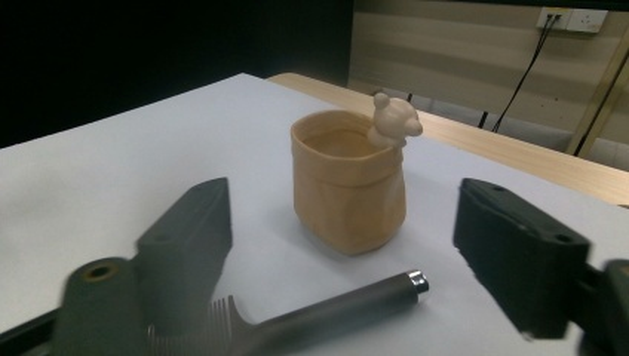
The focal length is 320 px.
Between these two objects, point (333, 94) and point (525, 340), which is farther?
point (333, 94)

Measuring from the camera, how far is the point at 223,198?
0.09 m

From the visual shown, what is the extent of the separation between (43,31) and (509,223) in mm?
567

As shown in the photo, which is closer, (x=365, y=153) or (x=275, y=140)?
(x=365, y=153)

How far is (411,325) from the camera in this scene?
0.18 m

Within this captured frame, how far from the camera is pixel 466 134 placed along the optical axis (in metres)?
0.40

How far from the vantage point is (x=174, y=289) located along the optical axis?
68 millimetres

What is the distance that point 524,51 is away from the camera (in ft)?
3.81

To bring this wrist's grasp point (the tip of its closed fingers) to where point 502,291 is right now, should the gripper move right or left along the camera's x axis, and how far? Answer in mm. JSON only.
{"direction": "right", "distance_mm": 39}

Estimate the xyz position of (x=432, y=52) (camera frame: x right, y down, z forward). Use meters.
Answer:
(0.526, -0.556, 1.414)

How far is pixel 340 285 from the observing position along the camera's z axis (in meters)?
0.21

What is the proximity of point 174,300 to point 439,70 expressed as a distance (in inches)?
61.50

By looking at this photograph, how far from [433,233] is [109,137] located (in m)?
0.39

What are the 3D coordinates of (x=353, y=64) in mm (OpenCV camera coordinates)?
(221, -622, 1752)

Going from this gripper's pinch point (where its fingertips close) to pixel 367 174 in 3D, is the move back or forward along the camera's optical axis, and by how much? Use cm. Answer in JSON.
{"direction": "forward", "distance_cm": 8.0}

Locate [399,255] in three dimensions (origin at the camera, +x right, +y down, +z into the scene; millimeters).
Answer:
(61, 54, 226)

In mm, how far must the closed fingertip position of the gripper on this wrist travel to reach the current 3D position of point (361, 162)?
79

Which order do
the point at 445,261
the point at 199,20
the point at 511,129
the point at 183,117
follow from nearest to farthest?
the point at 445,261
the point at 183,117
the point at 199,20
the point at 511,129

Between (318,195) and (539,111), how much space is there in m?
1.35

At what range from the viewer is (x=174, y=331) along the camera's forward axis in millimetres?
72

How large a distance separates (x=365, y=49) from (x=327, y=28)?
24.21 inches

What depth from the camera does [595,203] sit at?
0.847 feet

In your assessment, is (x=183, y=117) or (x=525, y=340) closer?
(x=525, y=340)

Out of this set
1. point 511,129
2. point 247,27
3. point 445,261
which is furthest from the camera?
point 511,129

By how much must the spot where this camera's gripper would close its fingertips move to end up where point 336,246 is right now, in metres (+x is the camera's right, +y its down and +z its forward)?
(0.007, 0.039, 0.112)

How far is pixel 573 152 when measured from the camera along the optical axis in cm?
120.4

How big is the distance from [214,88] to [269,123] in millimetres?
178
